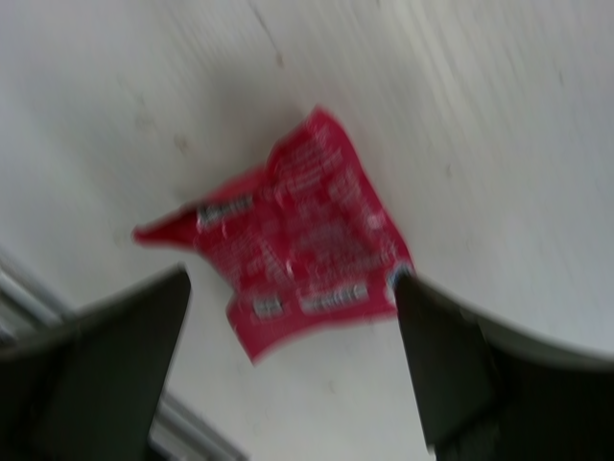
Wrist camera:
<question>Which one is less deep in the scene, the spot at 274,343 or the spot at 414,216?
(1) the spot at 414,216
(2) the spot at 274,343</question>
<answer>1</answer>
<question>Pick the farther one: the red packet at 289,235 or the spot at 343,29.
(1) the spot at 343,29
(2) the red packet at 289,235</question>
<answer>2</answer>
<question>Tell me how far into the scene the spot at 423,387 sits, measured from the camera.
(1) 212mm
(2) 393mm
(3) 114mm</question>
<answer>3</answer>
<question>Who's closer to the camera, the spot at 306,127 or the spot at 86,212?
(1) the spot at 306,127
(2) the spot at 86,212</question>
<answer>1</answer>
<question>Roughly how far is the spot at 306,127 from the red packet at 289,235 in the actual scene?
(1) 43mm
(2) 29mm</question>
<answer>1</answer>
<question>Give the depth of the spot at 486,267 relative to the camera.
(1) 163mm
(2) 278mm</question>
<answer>1</answer>
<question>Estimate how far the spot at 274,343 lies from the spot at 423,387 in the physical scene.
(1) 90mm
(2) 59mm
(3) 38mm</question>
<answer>1</answer>
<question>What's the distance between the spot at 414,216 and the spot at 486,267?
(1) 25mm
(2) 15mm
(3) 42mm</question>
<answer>3</answer>
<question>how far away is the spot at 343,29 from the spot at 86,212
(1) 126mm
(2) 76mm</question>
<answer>1</answer>
